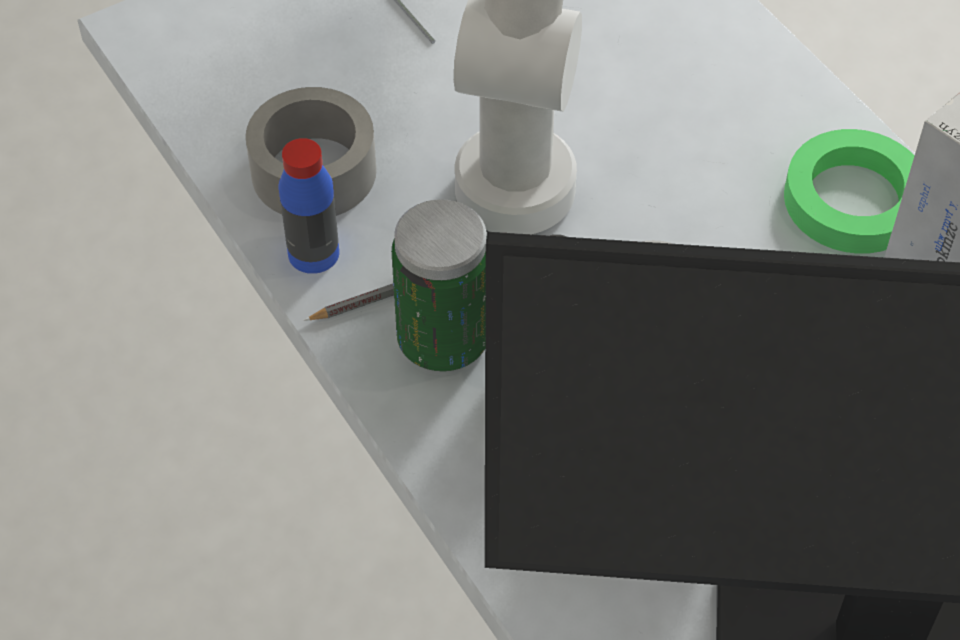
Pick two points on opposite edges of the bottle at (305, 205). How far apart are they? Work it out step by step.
Real size ≈ 4.2 cm
Edge pixels: (281, 208), (334, 203)
Size in the image = √((334 − 281)² + (208 − 203)²) = 53 px
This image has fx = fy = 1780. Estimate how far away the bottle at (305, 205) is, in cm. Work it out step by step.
Depth = focal length × real size ÷ size in the image = 1780 × 4.2 ÷ 53 = 141.1 cm
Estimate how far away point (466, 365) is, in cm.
137.7
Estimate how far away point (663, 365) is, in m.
0.953
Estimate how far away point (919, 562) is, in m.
1.099
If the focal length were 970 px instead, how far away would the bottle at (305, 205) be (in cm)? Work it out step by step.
Depth = focal length × real size ÷ size in the image = 970 × 4.2 ÷ 53 = 76.9 cm
